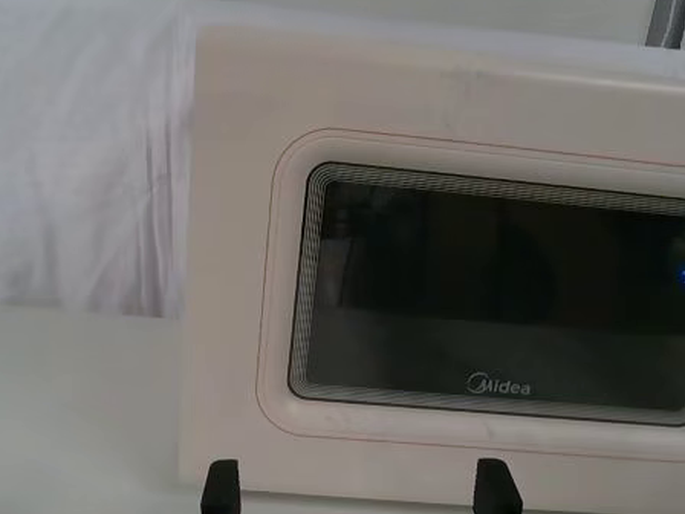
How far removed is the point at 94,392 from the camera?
0.448m

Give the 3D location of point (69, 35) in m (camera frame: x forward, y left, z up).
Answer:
(0.588, 0.268, 0.217)

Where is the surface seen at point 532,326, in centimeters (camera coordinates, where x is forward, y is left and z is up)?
(31.8, -9.9, -3.7)

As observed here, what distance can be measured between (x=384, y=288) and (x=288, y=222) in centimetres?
6.0

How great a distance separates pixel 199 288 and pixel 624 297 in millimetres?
217

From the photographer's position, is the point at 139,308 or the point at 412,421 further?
the point at 139,308

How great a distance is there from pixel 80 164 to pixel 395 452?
46.4 centimetres

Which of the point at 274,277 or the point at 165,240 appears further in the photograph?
the point at 165,240

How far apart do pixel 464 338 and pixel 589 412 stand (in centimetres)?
8.6

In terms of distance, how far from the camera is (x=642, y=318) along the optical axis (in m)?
0.321

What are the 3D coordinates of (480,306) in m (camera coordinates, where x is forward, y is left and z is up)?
(0.313, -0.071, -0.026)

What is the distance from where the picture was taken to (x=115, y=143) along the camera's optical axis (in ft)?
2.019

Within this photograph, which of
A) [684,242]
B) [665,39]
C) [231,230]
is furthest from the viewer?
[665,39]

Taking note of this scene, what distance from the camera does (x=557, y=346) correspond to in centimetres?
32.3

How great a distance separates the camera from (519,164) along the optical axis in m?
0.286

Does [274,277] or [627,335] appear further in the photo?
[627,335]

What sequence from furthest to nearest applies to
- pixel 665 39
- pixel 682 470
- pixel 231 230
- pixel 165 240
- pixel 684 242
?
pixel 665 39 > pixel 165 240 > pixel 682 470 > pixel 684 242 > pixel 231 230

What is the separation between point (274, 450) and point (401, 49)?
0.213 metres

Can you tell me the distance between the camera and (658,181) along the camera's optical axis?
293 mm

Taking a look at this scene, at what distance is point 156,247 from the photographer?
2.125 feet

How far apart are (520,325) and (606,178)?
8.4 cm

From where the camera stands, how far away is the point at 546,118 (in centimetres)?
27.9

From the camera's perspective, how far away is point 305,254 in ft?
0.969
